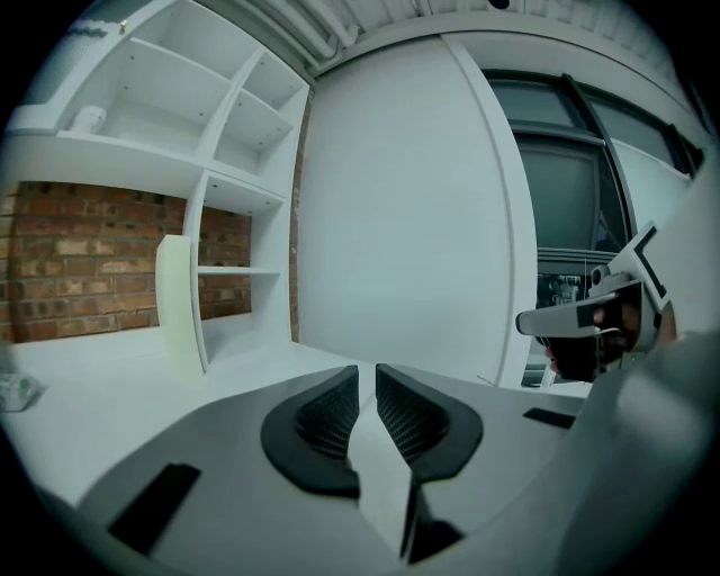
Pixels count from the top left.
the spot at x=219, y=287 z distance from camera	559 mm
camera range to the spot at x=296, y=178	866 mm
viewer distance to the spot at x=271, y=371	352 mm
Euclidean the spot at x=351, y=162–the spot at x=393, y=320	789 mm
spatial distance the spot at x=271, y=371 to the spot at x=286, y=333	189 mm
